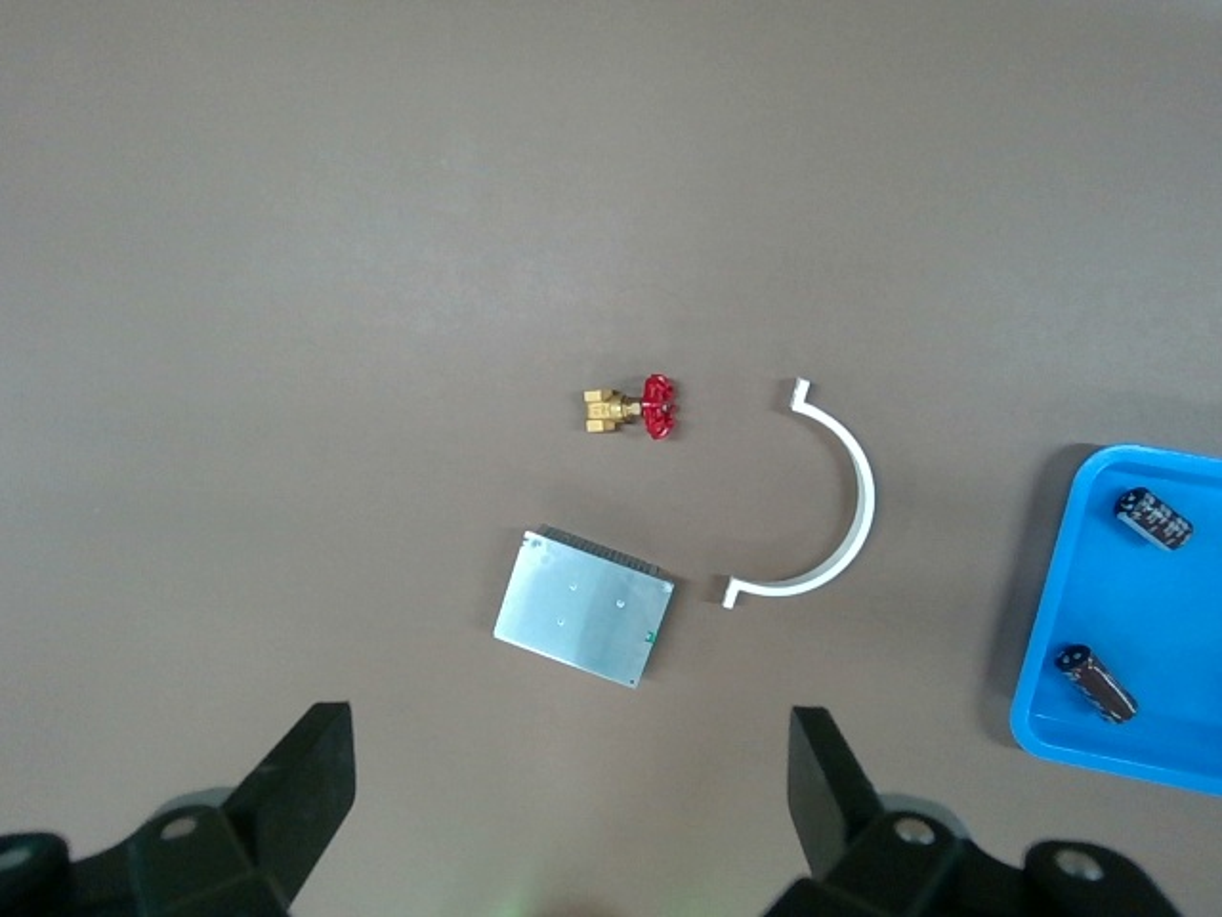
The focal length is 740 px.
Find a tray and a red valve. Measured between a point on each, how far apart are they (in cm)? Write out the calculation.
Tray: at (1127, 597), depth ≈ 60.0 cm
Red valve: at (659, 405), depth ≈ 58.3 cm
Difference across the image ≈ 41.4 cm
Depth difference = 60.0 - 58.3 = 1.7 cm
Straight-line distance = √(difference across the image² + depth difference²) = √(41.4² + 1.7²) = 41.4 cm
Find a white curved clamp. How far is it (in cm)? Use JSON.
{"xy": [816, 577], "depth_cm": 60.3}
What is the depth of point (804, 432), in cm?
61.3
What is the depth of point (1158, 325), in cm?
57.2
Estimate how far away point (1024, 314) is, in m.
0.582
